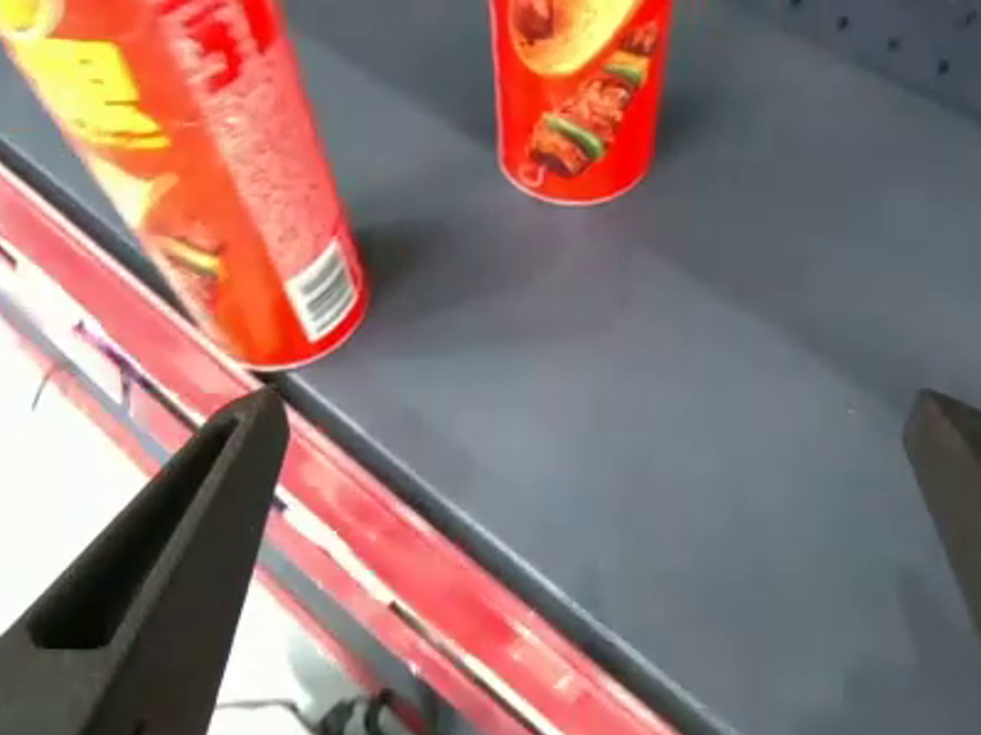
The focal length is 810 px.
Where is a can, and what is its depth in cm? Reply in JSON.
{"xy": [165, 74], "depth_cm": 18.3}
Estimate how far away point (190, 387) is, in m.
0.318
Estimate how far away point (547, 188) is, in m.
0.321
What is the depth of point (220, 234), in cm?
22.8
